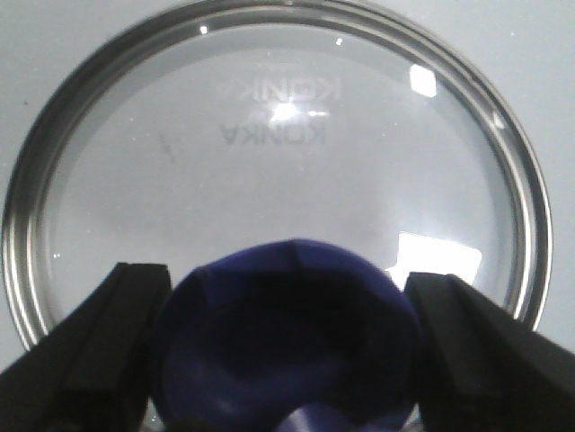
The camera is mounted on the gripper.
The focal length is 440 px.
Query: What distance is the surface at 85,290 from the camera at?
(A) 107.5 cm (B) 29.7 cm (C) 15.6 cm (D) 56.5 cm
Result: C
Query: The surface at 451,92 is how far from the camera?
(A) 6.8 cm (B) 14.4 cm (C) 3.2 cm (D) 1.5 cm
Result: B
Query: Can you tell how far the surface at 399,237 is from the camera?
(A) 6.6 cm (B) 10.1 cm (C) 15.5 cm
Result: C
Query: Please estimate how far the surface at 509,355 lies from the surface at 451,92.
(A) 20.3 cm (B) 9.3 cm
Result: B
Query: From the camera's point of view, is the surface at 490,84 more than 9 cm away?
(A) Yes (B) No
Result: A
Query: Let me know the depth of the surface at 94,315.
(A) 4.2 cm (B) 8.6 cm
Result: B
